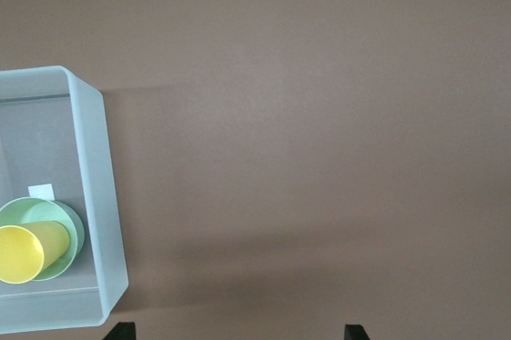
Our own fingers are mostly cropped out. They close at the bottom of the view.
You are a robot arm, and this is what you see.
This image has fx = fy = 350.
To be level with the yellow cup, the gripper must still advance 28.4 centimeters.
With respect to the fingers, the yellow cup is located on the left.
